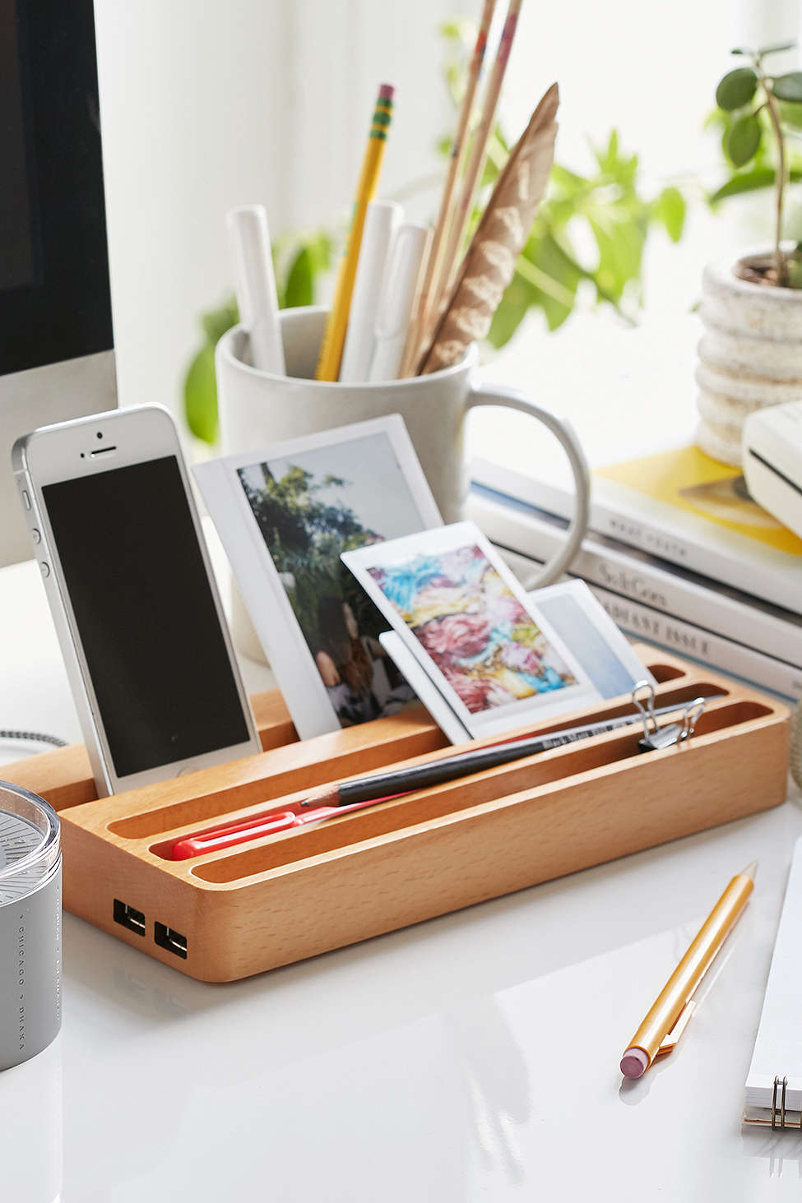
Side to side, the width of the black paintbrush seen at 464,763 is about 7 mm.
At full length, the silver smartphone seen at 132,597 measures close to 115 mm.
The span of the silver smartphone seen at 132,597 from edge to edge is 51 mm.
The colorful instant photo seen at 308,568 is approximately 99 mm in width.
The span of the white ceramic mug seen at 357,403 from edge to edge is 105 mm.
